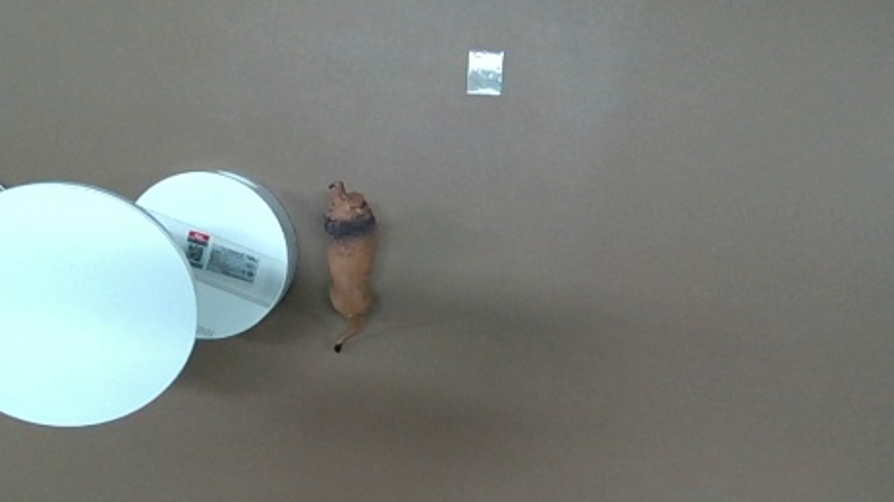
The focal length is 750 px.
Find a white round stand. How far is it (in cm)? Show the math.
Position in the image: (58, 307)
Edge pixels: (58, 184), (58, 425)
Size in the image = 425 - 184 = 241 px
Actual size ≈ 11.5 cm
Distance = focal length * actual size / size in the image = 750 * 11.5 / 241 = 35.8 cm
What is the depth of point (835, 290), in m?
0.557
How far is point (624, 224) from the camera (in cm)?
54.8
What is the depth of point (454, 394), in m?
0.575
